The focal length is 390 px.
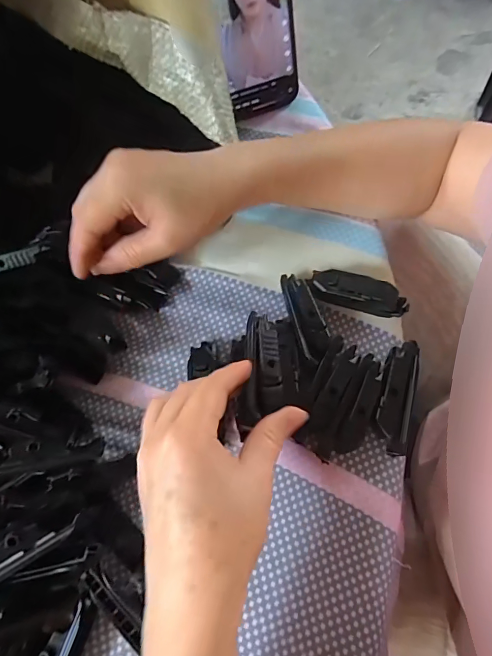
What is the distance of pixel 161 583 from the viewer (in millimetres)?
169

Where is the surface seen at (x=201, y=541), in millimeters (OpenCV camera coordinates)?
(-18, 91, 168)

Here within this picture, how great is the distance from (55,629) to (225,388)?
18.7 centimetres

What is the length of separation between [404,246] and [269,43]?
0.739ft

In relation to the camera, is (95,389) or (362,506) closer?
(362,506)

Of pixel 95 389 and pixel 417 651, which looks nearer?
pixel 95 389

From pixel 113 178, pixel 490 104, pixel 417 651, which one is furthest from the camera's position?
pixel 490 104

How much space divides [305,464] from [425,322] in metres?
0.232

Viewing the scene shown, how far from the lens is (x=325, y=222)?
339 millimetres

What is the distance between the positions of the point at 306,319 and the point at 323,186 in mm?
99

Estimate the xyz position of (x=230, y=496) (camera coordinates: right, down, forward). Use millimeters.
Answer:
(-6, 76, 177)

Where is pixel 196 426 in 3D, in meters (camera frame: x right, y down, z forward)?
(-0.024, 0.048, 0.193)

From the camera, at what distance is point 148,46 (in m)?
0.310

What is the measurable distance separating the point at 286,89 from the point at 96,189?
24.6cm

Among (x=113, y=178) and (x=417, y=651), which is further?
(x=417, y=651)

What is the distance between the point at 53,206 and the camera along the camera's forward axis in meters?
0.394

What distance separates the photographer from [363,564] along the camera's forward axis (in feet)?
0.795

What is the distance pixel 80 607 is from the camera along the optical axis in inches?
9.55

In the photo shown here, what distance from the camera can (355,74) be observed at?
155.5 cm

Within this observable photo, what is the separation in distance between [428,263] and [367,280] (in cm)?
14.6

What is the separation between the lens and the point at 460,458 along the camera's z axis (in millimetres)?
281

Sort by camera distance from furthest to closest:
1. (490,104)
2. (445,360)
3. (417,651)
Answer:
1. (490,104)
2. (445,360)
3. (417,651)

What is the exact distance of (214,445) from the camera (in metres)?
0.192
